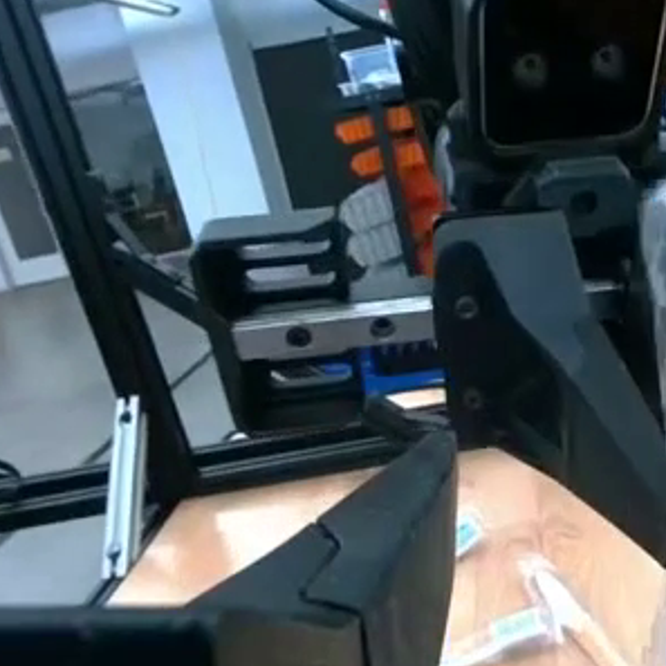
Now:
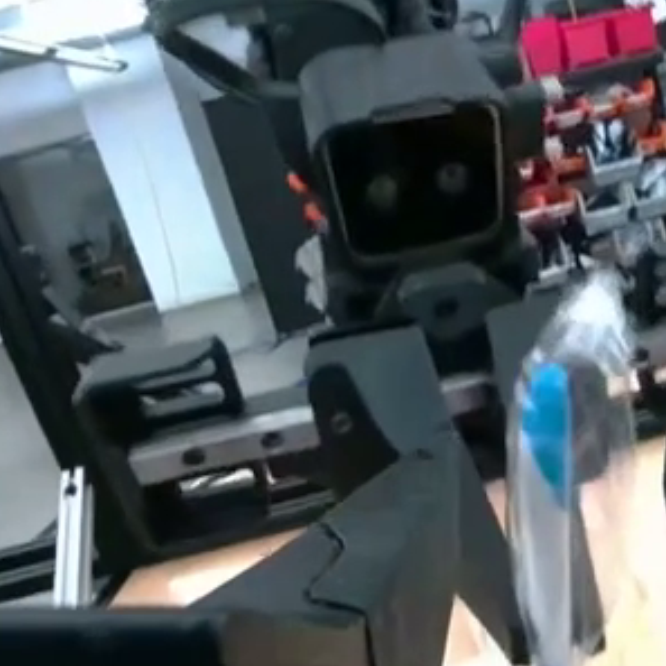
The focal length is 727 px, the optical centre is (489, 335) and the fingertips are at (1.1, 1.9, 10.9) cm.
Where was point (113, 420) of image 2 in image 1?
[219, 287]
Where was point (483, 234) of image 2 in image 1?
[625, 134]
